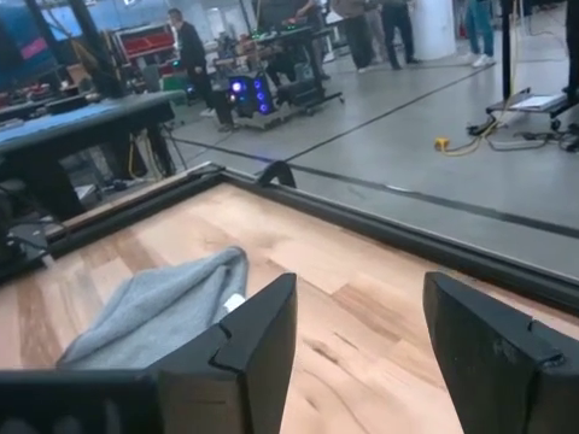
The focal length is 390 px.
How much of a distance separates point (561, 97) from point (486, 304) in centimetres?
356.5

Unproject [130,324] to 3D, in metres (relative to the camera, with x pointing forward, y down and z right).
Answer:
(0.396, 0.106, -0.154)

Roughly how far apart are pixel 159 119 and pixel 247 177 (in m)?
0.52

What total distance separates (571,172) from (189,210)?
7.645ft

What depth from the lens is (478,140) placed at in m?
2.90

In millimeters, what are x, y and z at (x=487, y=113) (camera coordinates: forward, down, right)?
(3299, -910, 1750)

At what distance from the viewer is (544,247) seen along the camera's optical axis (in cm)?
163.3

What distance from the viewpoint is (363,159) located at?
122.95 inches

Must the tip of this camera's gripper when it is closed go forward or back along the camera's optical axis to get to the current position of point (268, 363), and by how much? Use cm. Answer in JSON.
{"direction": "back", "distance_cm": 3.4}

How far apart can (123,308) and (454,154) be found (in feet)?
9.08

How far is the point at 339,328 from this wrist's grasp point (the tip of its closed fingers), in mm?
245

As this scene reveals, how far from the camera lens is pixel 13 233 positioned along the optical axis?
2.191 feet

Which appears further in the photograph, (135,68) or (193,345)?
(135,68)

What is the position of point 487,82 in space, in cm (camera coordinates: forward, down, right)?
(404.7, -145.6, 214.8)

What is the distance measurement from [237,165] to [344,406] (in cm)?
361.5

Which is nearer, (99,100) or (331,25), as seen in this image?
(99,100)

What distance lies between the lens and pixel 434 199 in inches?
88.85

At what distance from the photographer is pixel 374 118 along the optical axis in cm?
403.9

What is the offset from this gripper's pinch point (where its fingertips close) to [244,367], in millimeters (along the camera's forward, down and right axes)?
(-47, 4, -27)

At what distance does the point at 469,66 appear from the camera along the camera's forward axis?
473.0 centimetres

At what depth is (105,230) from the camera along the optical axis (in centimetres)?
68.1

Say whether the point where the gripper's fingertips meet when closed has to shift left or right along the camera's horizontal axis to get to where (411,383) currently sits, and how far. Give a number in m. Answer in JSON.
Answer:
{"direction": "right", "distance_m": 0.067}

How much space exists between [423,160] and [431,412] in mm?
2768

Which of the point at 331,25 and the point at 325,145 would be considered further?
the point at 331,25

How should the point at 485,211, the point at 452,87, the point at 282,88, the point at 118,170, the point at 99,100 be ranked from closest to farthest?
the point at 99,100, the point at 485,211, the point at 118,170, the point at 452,87, the point at 282,88

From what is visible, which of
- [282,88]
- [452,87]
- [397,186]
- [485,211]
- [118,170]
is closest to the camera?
[485,211]

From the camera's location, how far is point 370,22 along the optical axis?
5082 millimetres
